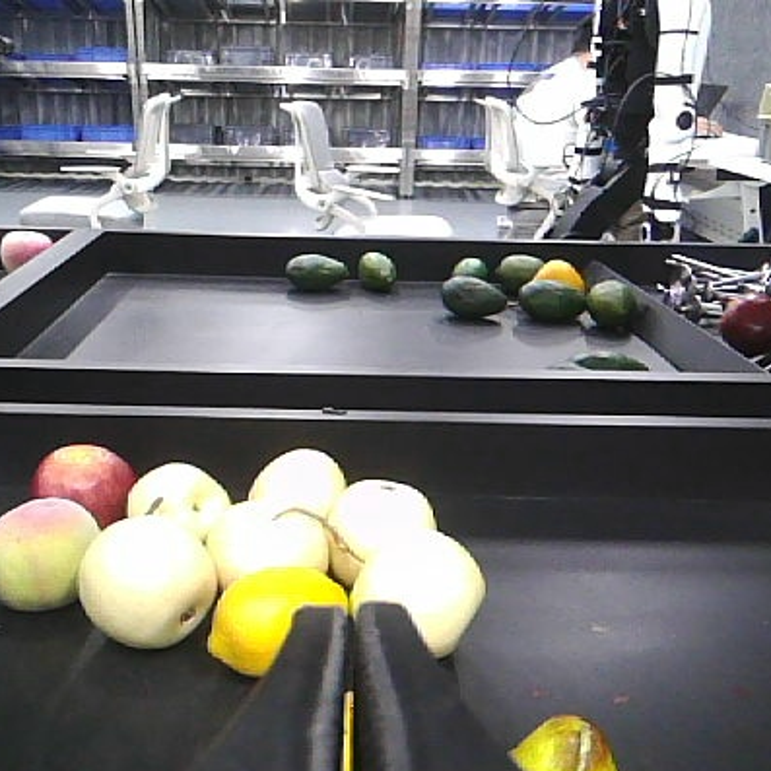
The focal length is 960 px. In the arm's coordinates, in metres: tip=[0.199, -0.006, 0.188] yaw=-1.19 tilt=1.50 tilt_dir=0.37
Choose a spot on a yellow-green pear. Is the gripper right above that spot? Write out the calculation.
Yellow-green pear: at (564, 756)
Where the gripper would land: below the image
Error right in the image: about 0.110 m
Error up in the image: about 0.215 m
Image right, in the arm's axes = (cos(yaw), sin(yaw)) = (cos(-1.19), sin(-1.19)) = (0.372, -0.928)
Image up, in the arm's axes = (-sin(yaw), cos(yaw)) = (0.928, 0.372)
Move = error right * image right + error up * image up = 0.110 * (0.372, -0.928) + 0.215 * (0.928, 0.372) = (0.240, -0.022) m
Goal = tip + move = (0.199, -0.006) + (0.240, -0.022) = (0.439, -0.028) m
Length of the move = sqrt(0.240^2 + (-0.022)^2) = 0.241 m
Lined up (within 0.02 m)? 0.241 >= 0.02, so no
